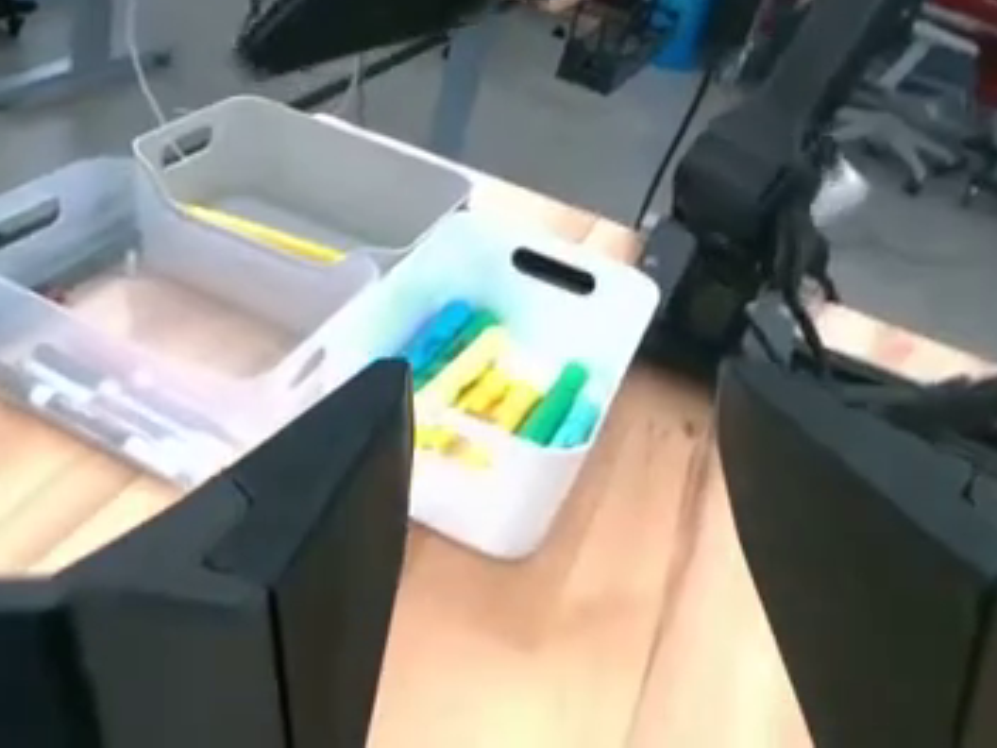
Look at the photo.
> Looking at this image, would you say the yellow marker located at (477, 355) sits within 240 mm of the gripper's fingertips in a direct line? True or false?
False.
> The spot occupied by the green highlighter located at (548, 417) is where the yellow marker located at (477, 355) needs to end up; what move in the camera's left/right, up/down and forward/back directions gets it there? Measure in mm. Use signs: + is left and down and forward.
(-41, +32, -29)
